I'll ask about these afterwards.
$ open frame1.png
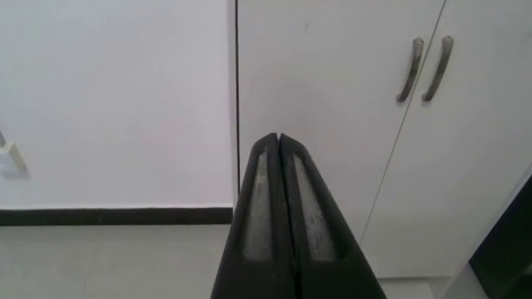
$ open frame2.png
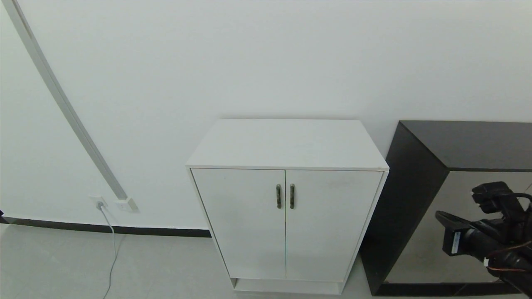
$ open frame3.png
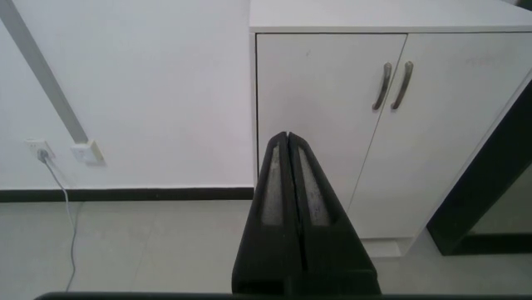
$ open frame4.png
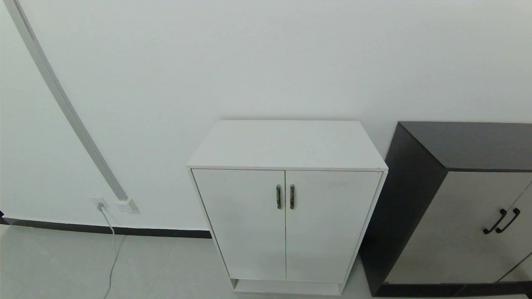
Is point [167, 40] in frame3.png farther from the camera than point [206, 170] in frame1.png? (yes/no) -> No.
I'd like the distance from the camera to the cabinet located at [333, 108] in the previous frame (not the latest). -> 455 mm.
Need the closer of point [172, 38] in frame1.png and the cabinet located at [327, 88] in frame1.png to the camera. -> The cabinet located at [327, 88] in frame1.png.
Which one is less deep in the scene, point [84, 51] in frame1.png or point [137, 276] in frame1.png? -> Point [84, 51] in frame1.png.
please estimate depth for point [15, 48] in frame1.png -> 634 mm.
